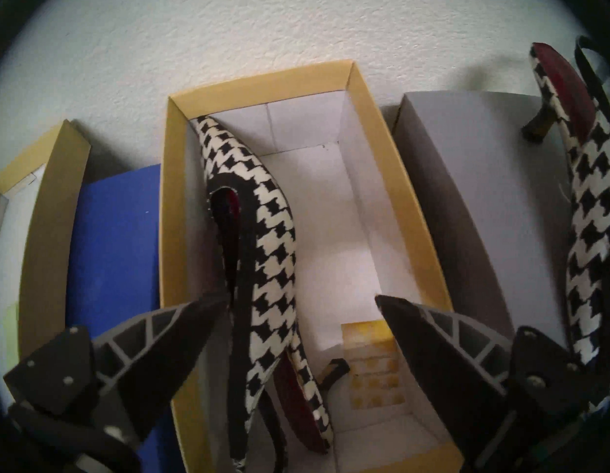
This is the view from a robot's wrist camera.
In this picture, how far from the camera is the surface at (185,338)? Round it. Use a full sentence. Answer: Relative to the camera, the surface at (185,338) sits at a depth of 8 cm.
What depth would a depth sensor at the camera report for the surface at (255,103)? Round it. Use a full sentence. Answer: The camera is separated from the surface at (255,103) by 19 cm.
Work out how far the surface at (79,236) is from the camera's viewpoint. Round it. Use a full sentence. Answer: The camera sees the surface at (79,236) at a depth of 15 cm.
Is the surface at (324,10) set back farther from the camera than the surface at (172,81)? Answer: no
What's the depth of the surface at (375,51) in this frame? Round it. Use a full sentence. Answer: The depth at the surface at (375,51) is 17 cm.
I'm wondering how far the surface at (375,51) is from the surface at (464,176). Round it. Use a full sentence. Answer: In the real scene, the surface at (464,176) and the surface at (375,51) are separated by 12 cm, point to point.
